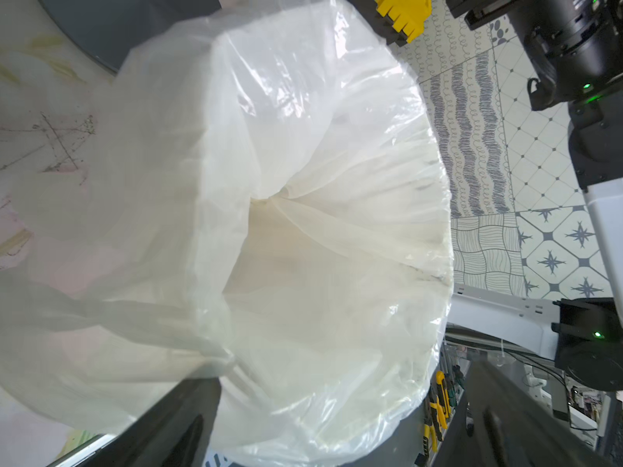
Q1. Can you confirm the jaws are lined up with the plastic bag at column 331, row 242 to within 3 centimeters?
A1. Nope

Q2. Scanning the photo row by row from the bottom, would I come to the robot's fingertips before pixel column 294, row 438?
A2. Nope

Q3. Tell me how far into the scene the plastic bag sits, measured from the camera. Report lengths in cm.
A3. 28.6 centimeters

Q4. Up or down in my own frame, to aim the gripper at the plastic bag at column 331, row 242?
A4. Down

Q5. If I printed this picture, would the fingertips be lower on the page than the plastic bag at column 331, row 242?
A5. Yep

